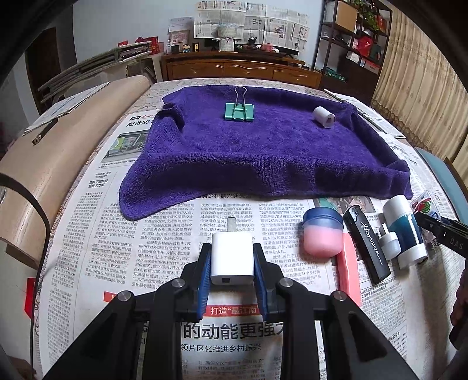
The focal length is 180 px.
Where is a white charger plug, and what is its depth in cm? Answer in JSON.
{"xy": [232, 258], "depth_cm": 9.9}
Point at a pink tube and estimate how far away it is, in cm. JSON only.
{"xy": [348, 267], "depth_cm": 11.1}
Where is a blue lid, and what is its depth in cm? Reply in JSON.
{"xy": [322, 214], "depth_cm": 12.8}
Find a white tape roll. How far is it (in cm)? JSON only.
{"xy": [324, 117], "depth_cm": 24.1}
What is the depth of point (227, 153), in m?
0.142
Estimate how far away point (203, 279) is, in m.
0.080
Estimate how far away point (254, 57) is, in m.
1.462
